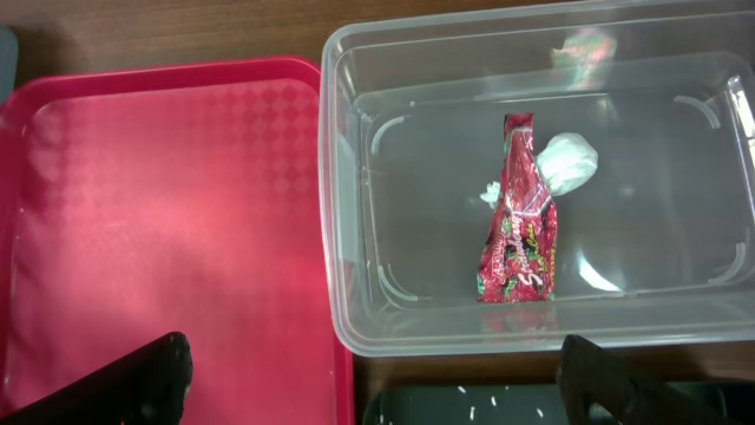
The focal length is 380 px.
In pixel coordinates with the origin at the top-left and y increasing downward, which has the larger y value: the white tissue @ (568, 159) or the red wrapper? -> the red wrapper
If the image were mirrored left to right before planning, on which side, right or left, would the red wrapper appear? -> left
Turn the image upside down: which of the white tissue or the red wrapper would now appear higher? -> the red wrapper
